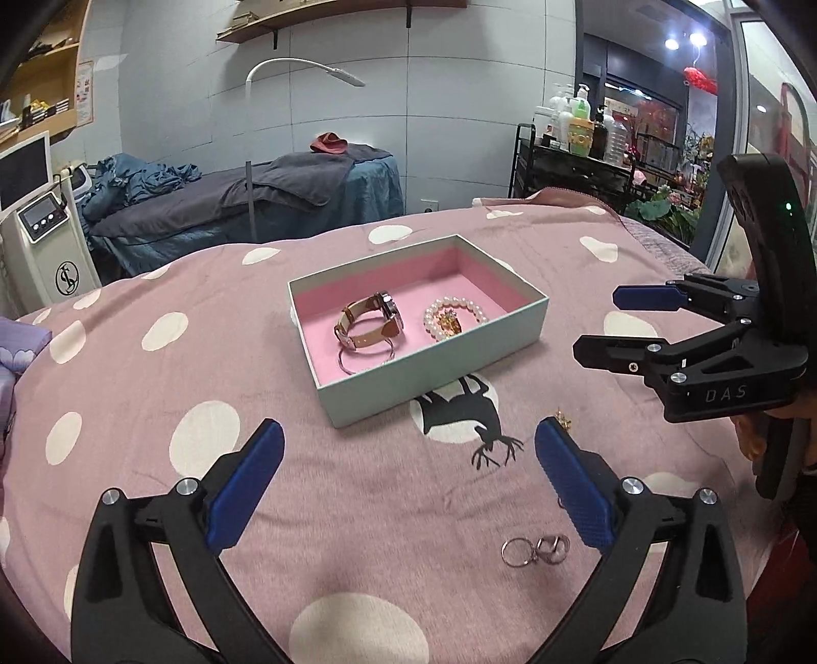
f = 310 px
> Does the box measure less than 45cm from side to side? (yes/no)
Yes
> Please compute the straight-line distance between the wristwatch at (381, 303) and the box at (421, 273). Measure in centimetres.
Roughly 9.2cm.
> Guess how far the box is from the lens. Measure in centimetres.
Its depth is about 35.3cm.
